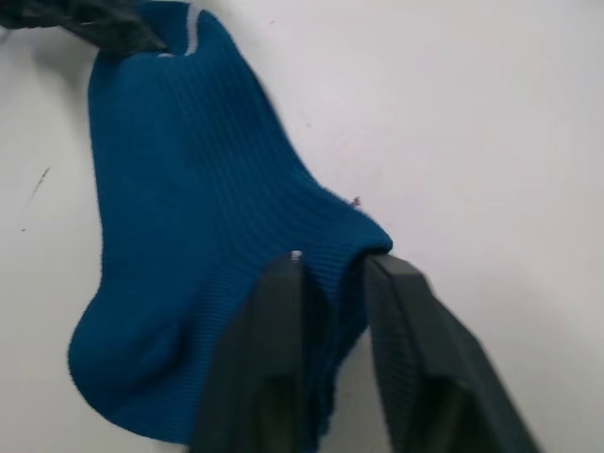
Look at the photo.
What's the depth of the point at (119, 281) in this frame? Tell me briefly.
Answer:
Somewhere near 132 mm.
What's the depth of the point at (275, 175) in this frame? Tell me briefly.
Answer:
Somewhere near 134 mm.
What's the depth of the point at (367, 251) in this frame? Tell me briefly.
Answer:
Somewhere near 93 mm.
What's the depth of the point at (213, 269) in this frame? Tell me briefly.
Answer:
Somewhere near 122 mm.
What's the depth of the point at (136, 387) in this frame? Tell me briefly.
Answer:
Somewhere near 108 mm.
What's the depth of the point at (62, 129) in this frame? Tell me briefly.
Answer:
Somewhere near 208 mm.
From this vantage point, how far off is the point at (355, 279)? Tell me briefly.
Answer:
93 mm.
